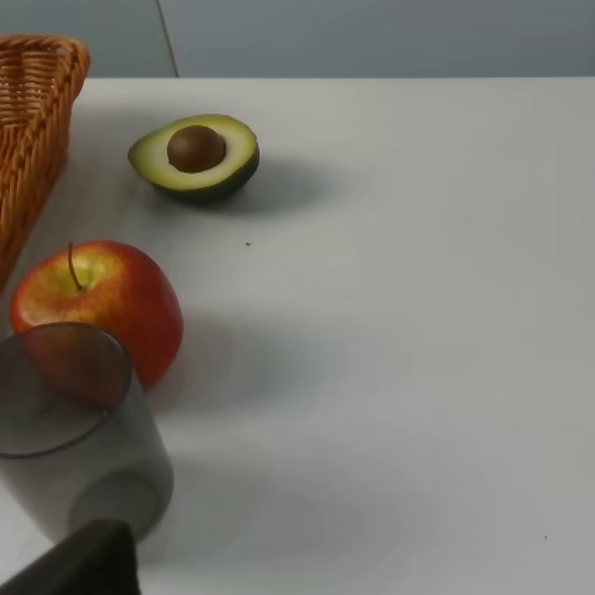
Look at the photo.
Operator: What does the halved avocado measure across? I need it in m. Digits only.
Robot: 0.073
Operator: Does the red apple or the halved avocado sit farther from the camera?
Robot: halved avocado
